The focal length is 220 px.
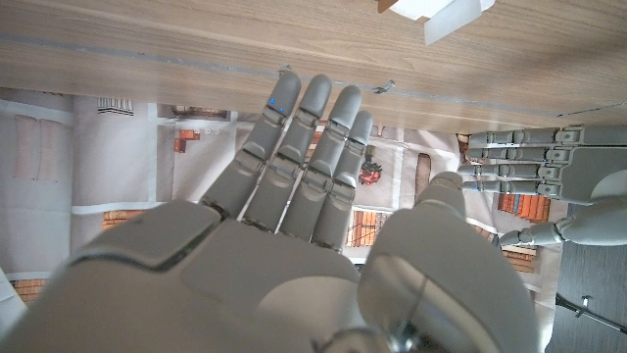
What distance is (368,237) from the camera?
0.693 metres

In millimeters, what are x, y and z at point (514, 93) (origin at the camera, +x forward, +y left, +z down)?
(375, -339, -144)

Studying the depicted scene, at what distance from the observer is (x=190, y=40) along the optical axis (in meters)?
0.252

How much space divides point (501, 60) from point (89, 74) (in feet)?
2.023

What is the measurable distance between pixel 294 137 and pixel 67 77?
536 millimetres

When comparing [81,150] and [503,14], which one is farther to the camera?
[81,150]

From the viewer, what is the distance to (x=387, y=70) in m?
0.307

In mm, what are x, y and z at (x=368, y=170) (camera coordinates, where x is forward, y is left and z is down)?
(679, -160, -41)

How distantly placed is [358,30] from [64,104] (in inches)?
27.38

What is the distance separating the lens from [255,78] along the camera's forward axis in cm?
35.7

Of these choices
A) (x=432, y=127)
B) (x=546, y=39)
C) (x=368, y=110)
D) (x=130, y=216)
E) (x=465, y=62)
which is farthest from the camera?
(x=432, y=127)

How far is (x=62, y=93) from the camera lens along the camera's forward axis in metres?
0.477

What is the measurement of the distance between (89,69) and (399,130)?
710mm

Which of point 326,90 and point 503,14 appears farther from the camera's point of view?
point 503,14

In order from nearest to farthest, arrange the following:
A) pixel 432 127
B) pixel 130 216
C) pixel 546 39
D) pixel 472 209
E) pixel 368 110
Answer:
pixel 546 39 < pixel 368 110 < pixel 130 216 < pixel 432 127 < pixel 472 209

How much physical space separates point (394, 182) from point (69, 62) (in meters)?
0.738

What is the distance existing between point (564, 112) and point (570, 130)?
31.8cm

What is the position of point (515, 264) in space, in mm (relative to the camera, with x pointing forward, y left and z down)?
(800, -729, 272)

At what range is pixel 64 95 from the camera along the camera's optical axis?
508 mm

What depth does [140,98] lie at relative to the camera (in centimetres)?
49.0

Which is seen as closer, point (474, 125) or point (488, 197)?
point (474, 125)

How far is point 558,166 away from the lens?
27.2 centimetres

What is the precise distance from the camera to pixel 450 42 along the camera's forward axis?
237mm
